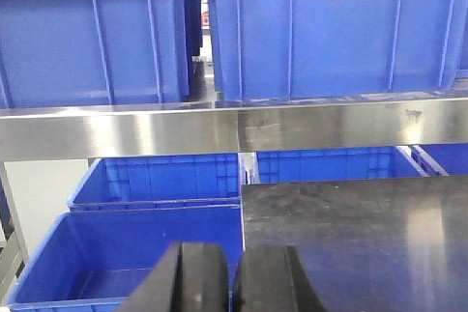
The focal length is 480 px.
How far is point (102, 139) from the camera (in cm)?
59.8
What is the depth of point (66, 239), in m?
1.05
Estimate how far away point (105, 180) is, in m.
1.39
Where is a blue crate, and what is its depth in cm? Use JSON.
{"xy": [302, 29], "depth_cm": 62.8}
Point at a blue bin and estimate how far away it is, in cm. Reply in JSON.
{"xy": [96, 256], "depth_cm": 110.6}
